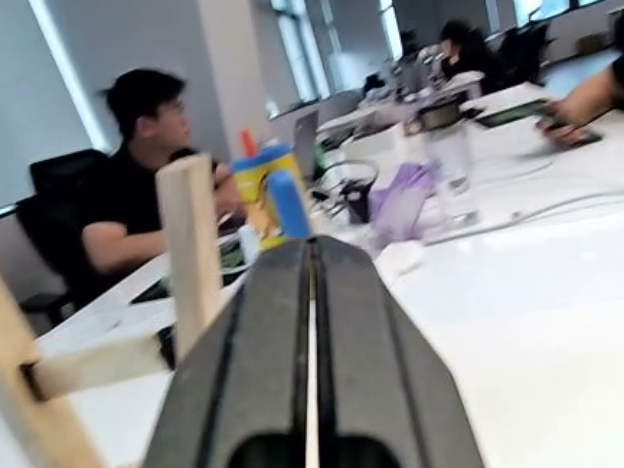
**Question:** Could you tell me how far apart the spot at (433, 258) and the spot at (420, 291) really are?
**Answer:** around 9.1 centimetres

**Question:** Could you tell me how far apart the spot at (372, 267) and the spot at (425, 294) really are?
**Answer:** around 46.0 centimetres

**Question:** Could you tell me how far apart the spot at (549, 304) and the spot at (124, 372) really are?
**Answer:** around 38.0 centimetres

